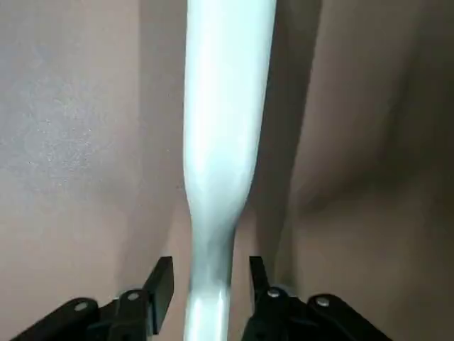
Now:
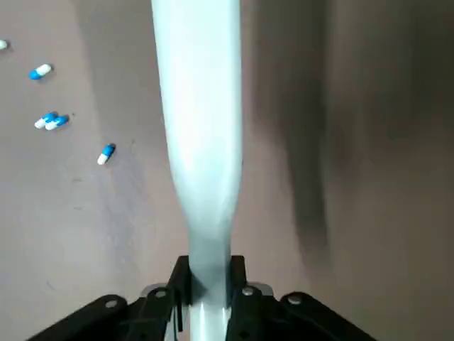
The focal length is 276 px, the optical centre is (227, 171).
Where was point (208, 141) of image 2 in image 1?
moved
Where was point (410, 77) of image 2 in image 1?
out of view
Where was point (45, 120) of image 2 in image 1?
out of view
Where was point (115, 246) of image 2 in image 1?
out of view
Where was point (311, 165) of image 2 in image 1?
[300, 88]
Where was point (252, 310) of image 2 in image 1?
on the gripper
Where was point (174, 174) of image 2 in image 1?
moved
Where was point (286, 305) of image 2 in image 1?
on the gripper
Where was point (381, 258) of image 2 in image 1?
[345, 242]
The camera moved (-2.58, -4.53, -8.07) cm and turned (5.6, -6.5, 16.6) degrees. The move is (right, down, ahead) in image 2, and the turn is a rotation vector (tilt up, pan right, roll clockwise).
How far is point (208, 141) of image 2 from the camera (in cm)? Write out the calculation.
Match in image 1: it moved, so can't triangulate
Depth by eye ≈ 11.4 cm
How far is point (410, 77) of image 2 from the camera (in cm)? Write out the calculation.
Match in image 1: out of view, so can't triangulate
Depth by eye ≈ 24.2 cm
